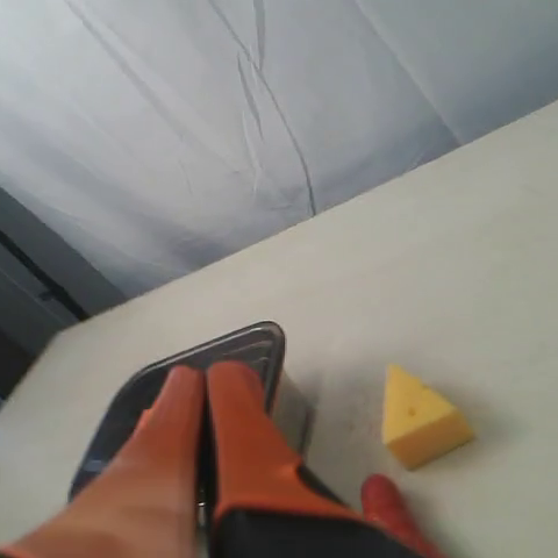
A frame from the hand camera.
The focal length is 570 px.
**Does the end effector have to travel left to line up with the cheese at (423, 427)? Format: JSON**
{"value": false}

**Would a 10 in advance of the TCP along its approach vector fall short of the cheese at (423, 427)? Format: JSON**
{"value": false}

